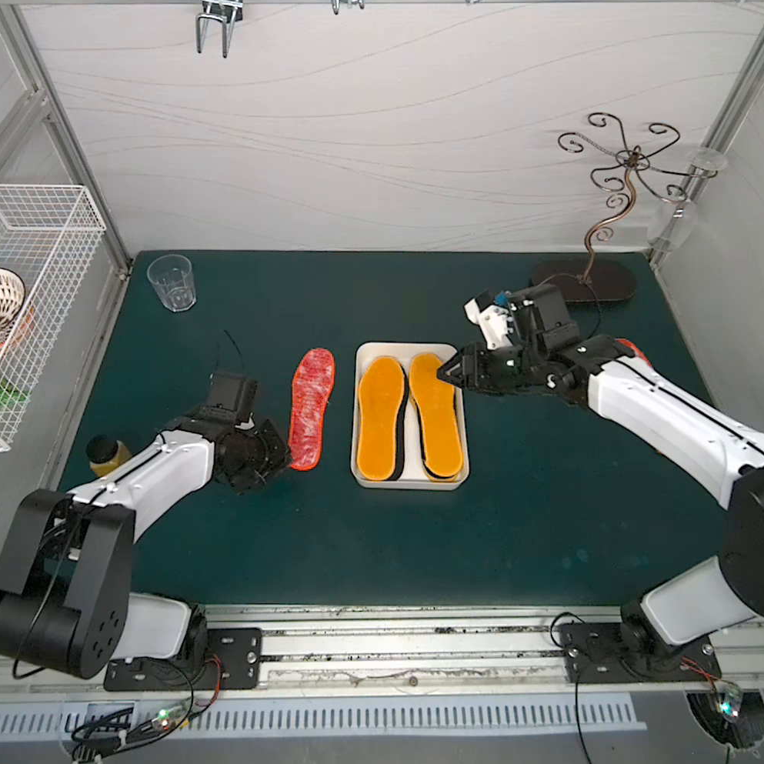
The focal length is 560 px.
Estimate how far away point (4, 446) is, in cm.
60.6
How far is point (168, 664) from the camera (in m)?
0.64
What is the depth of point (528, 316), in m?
0.70
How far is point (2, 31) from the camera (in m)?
0.86
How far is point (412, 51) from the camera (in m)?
0.93
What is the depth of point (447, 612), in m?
0.81
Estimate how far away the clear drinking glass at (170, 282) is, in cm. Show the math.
Real size ≈ 12.0 cm
Edges: (167, 253), (173, 312)
Size in pixels = sqrt((173 - 167)^2 + (312 - 253)^2) = 59 px
Distance from the camera = focal length * real size / size in pixels = 560 * 12.0 / 59 = 113.9 cm
